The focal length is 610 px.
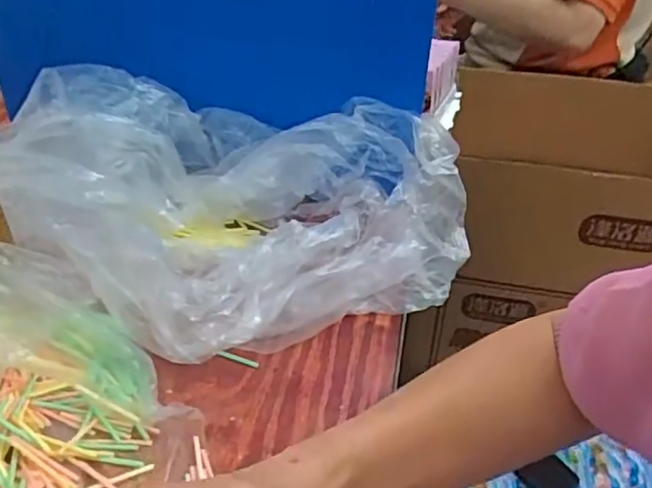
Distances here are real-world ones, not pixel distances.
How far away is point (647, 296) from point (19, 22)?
0.780 m

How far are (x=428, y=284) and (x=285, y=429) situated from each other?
22.1 centimetres

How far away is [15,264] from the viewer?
513 millimetres

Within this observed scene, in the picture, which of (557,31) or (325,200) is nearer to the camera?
(325,200)

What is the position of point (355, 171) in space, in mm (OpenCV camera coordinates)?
(33, -82, 685)

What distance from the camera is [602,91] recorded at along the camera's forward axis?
106.0 centimetres

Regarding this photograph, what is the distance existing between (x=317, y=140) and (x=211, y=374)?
0.280 m

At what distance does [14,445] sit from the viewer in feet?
1.493

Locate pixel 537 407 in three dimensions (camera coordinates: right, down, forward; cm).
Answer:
(12.8, 9.9, 37.3)

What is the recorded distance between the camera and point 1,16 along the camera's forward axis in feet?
2.557

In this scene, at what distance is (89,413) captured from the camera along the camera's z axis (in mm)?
489

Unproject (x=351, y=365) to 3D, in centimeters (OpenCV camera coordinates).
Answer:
(2.3, 11.1, 55.5)

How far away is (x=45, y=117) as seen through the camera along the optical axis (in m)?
0.625

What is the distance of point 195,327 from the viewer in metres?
0.515

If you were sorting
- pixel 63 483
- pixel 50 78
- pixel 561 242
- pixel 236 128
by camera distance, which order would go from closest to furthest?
pixel 63 483, pixel 50 78, pixel 236 128, pixel 561 242

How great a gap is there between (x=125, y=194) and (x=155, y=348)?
0.188m

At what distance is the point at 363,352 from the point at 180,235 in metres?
0.241

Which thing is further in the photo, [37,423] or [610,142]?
[610,142]

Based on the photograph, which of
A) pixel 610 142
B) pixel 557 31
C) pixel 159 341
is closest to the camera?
pixel 159 341

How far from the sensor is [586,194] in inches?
33.70

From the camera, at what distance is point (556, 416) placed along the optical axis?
0.378 meters

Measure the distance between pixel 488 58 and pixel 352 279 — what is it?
873mm

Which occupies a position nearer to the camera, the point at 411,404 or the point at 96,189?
the point at 411,404
